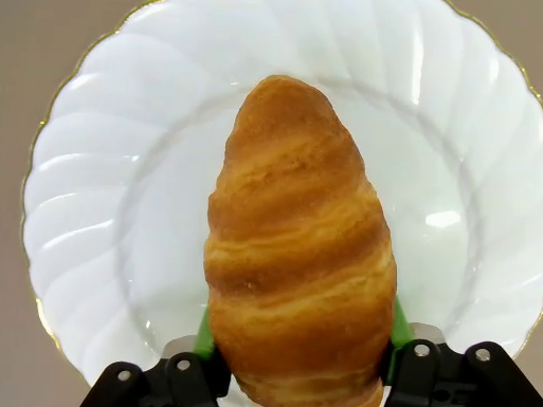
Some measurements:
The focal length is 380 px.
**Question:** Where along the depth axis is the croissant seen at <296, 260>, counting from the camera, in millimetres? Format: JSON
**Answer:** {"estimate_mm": 96}

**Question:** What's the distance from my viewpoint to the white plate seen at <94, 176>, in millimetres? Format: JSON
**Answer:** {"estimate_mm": 124}

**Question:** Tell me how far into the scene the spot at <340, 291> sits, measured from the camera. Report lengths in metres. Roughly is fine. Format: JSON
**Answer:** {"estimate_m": 0.10}

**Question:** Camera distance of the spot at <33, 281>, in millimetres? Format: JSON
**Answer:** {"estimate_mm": 134}

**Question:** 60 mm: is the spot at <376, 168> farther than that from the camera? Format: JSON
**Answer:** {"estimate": true}

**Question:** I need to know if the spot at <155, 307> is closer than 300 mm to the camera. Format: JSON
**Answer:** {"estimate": true}

